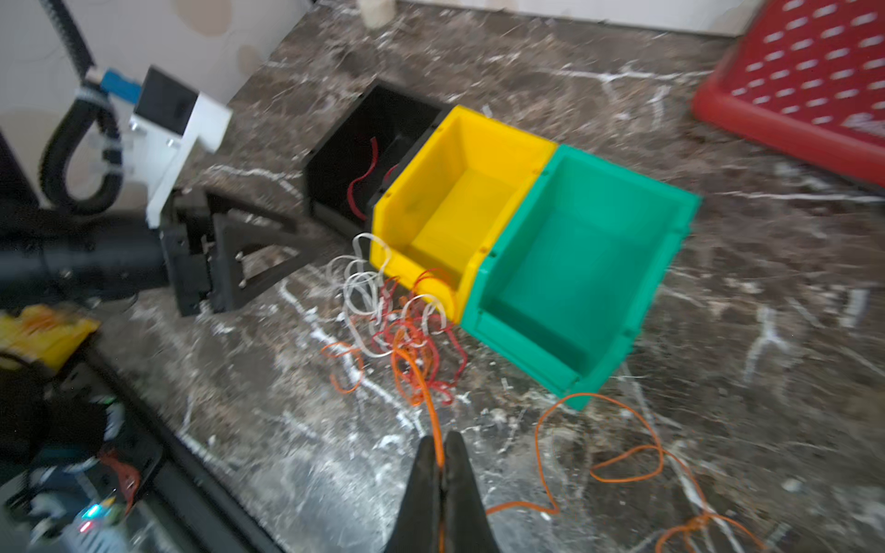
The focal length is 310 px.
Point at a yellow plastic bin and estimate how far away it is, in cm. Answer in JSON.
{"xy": [447, 208], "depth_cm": 37.8}
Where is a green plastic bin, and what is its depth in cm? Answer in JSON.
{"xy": [573, 269], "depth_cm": 31.9}
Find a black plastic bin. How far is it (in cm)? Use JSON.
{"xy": [392, 116], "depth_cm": 41.3}
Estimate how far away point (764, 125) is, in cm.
30.6
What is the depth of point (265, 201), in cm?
45.4
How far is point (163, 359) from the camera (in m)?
0.388
